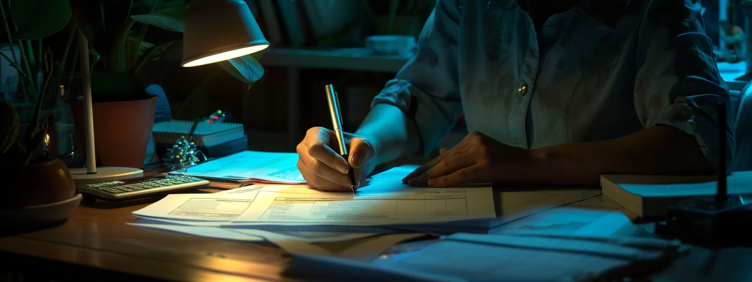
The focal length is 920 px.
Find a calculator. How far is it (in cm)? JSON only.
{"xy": [140, 186], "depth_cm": 100.5}
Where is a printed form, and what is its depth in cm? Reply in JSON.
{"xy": [322, 206], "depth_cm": 94.4}
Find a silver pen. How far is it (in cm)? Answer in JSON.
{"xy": [339, 130], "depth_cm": 108.9}
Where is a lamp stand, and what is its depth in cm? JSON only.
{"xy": [90, 131], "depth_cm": 109.0}
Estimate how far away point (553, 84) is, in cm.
122.3
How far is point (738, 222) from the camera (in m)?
0.815
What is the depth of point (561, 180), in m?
1.016
